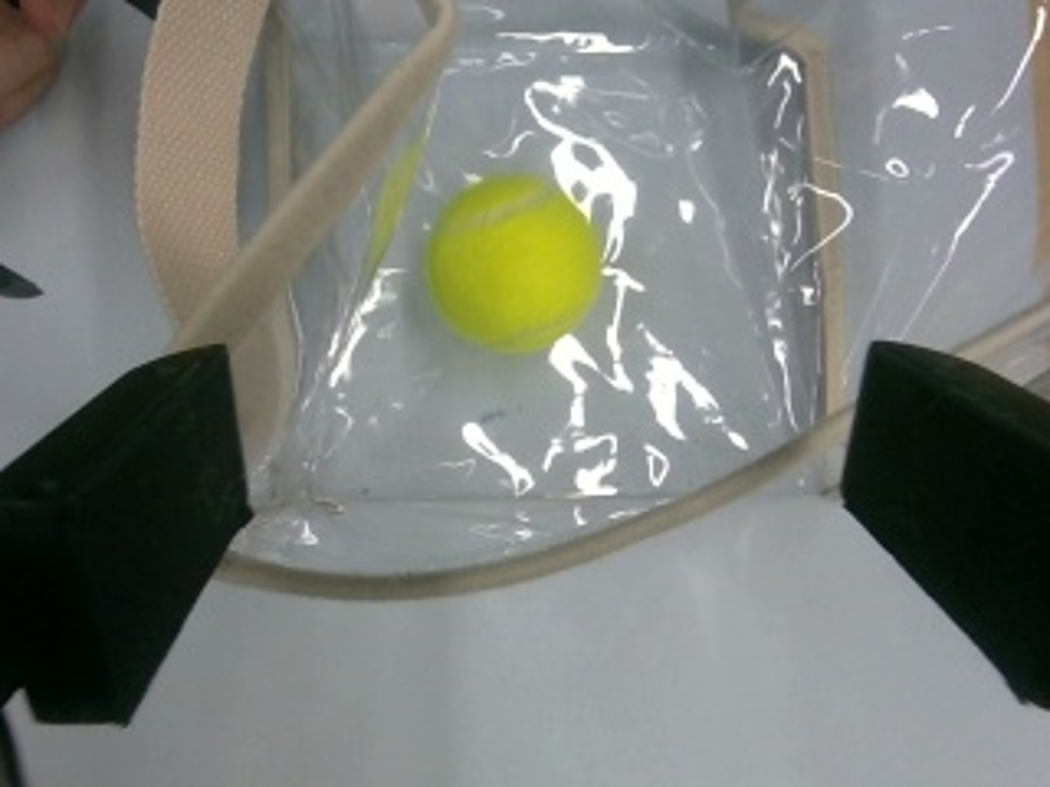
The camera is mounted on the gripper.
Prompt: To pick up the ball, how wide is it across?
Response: 7.2 centimeters.

